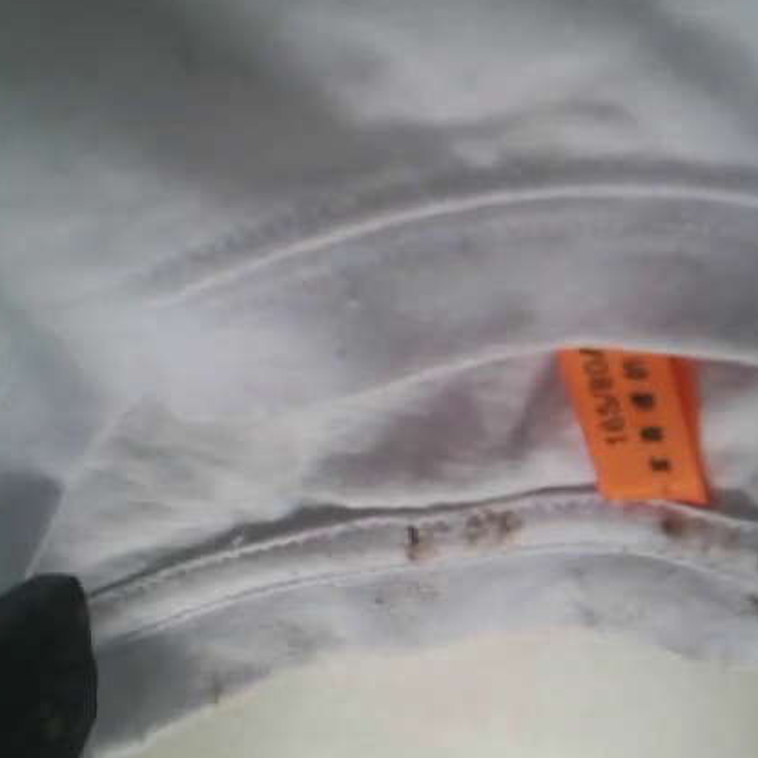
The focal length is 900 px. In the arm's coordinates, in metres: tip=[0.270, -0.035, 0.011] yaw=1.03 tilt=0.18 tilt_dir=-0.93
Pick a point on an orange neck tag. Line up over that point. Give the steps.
Orange neck tag: pixel (635, 425)
Going straight down, the gripper lands at: (463, 552)
Offset right in the image ~ 0.022 m
Offset up in the image ~ 0.027 m
Image right, in the arm's axes = (cos(yaw), sin(yaw)) = (cos(1.03), sin(1.03)) = (0.515, 0.857)
Image up, in the arm's axes = (-sin(yaw), cos(yaw)) = (-0.857, 0.515)
Move = offset right * image right + offset up * image up = 0.022 * (0.515, 0.857) + 0.027 * (-0.857, 0.515) = (-0.012, 0.033) m
Target = tip + move = (0.270, -0.035) + (-0.012, 0.033) = (0.258, -0.002) m
Distance to move = sqrt((-0.012)**2 + 0.033**2) = 0.035 m
Lined up already (within 0.02 m)? 0.035 >= 0.02, so no
